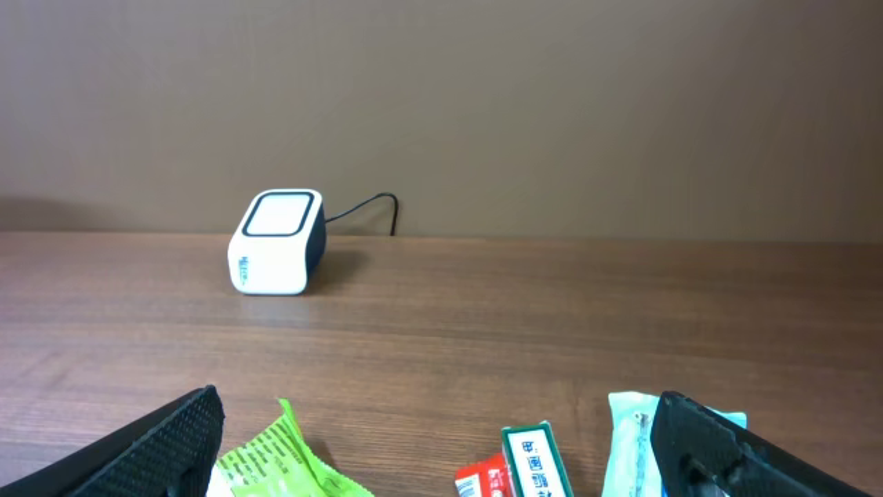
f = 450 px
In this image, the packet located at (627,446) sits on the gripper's right.
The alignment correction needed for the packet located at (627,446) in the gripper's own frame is 0.119 m right and 0.161 m down.
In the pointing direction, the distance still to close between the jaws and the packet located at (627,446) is 0.133 m.
